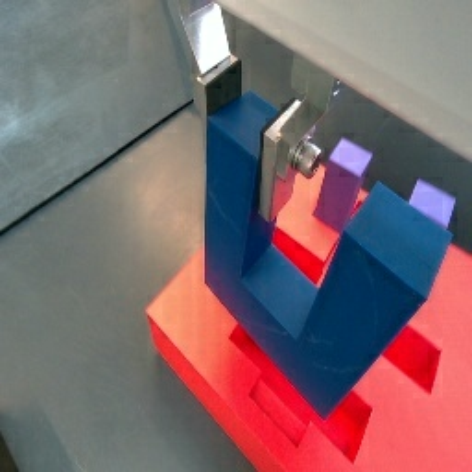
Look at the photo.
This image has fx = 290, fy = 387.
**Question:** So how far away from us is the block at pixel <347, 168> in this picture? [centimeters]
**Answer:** 24.9cm

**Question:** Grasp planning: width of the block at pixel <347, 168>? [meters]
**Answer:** 0.030m

